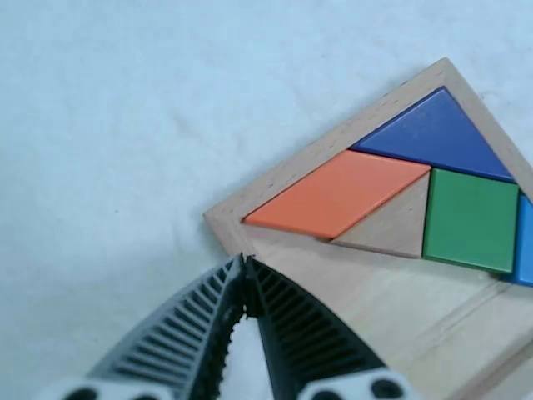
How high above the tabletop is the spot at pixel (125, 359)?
It's 5.8 cm up.
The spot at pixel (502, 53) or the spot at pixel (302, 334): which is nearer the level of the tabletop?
It's the spot at pixel (502, 53).
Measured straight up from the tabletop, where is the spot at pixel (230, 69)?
It's 0.0 cm up.
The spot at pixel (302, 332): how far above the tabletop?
Its height is 5.2 cm.
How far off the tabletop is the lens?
The camera is at 14.8 cm.
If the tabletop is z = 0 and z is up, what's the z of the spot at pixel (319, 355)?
It's 5.8 cm up.
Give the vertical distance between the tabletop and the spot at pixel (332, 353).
Its height is 5.8 cm.
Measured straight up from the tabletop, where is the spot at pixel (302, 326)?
Its height is 5.0 cm.
